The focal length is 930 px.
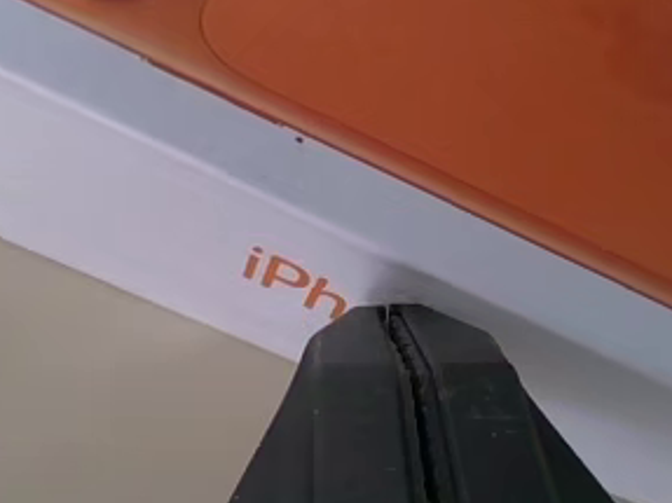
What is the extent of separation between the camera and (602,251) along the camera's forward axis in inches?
3.73

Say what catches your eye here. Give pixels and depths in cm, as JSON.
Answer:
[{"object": "white box", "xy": [139, 253], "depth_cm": 11.0}]

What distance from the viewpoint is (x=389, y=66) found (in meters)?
0.100

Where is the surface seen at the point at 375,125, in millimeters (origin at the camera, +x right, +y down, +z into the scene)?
(4, -13, 95)

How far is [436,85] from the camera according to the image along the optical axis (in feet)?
0.328

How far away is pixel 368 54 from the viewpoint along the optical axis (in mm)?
100

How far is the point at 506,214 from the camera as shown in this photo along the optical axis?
3.71 inches

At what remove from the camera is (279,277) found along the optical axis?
0.101m

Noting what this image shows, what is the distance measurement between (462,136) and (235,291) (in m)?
0.032

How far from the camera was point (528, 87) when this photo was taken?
104 mm

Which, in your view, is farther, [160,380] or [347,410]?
[160,380]

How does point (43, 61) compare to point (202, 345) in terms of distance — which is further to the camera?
point (202, 345)

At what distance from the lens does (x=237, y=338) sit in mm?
126

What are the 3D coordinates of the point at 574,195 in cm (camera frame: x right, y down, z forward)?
(2.5, -0.6, 9.8)

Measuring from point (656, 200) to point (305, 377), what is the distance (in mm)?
45

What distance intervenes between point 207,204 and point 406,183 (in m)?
0.020

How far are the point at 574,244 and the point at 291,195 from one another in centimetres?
2.9
